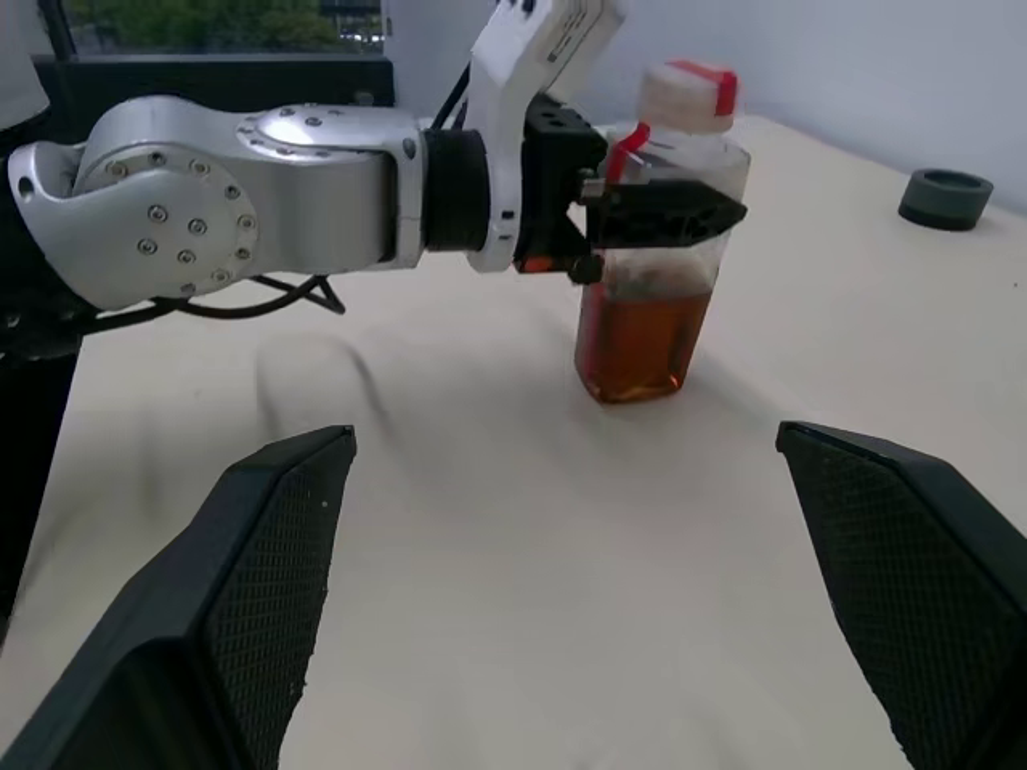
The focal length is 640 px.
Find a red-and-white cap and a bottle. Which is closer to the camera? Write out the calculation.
Red-and-white cap: at (690, 97), depth: about 25.2 cm
Bottle: at (644, 313), depth: about 30.3 cm
Comparison: 25.2 < 30.3
Closer: red-and-white cap
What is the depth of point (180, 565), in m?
0.063
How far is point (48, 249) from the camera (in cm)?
21.7
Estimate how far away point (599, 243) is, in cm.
27.3
